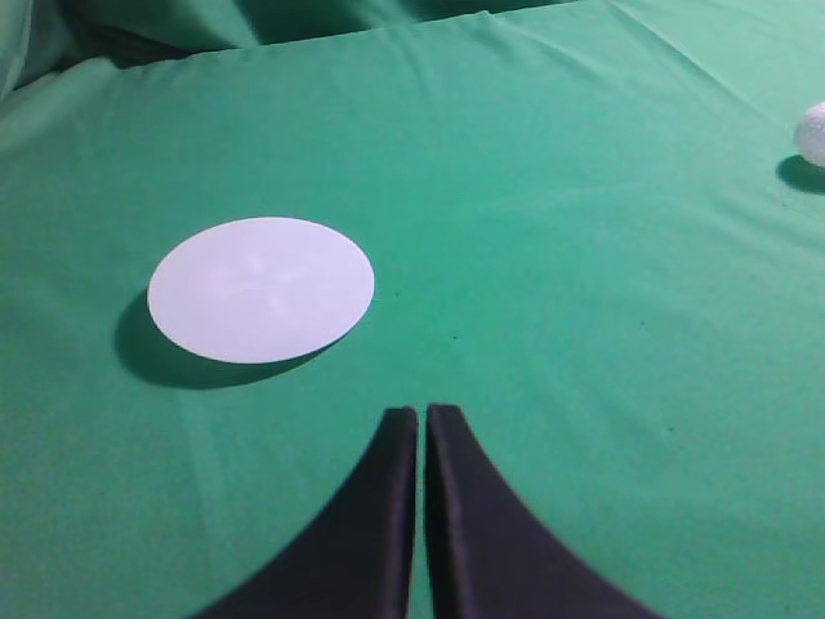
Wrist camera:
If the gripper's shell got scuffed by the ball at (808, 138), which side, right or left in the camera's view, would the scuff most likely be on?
right

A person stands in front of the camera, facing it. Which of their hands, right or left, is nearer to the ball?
left

